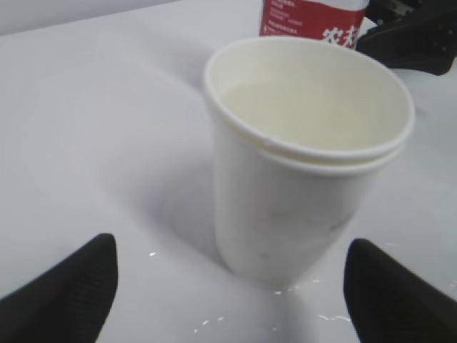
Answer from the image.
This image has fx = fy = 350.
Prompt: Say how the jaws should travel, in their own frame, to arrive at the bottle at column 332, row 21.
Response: Right 45 mm, up 74 mm and forward 74 mm

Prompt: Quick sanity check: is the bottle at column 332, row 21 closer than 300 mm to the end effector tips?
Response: Yes

